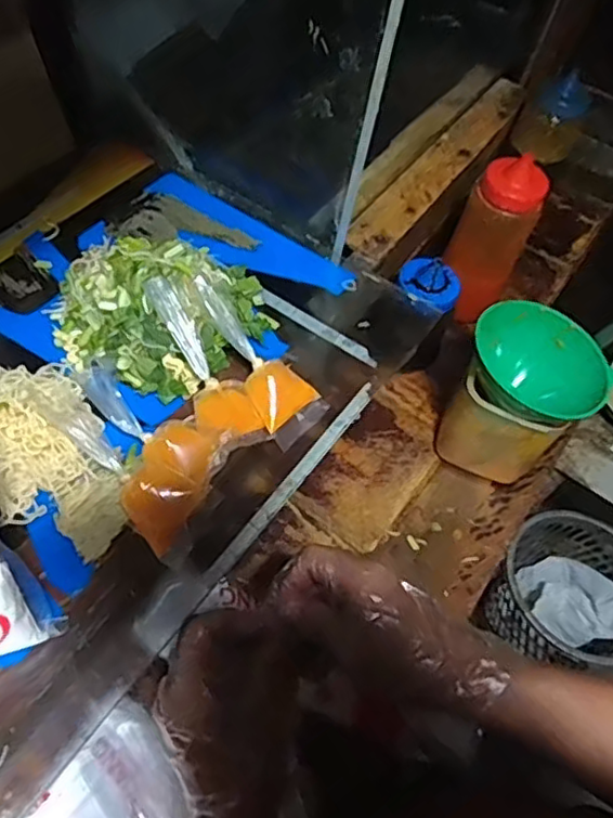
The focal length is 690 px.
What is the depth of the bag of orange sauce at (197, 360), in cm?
49.4
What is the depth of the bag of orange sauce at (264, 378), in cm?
51.2
